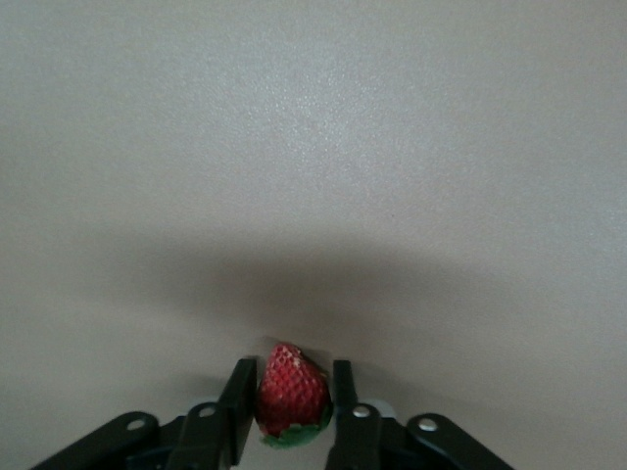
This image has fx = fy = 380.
- camera depth of pixel (603, 75): 5.7 inches
- pixel (279, 444) z-depth: 5.4 inches
- distance camera to pixel (158, 53): 5.6 inches
- pixel (424, 287) depth estimate: 6.0 inches
- pixel (90, 378) distance to camera: 6.2 inches
- 3D dist pixel (404, 174) to pixel (554, 33): 3.0 inches
- measured depth of pixel (404, 174): 5.8 inches
- 3D distance between pixel (603, 75) and pixel (158, 53): 6.7 inches
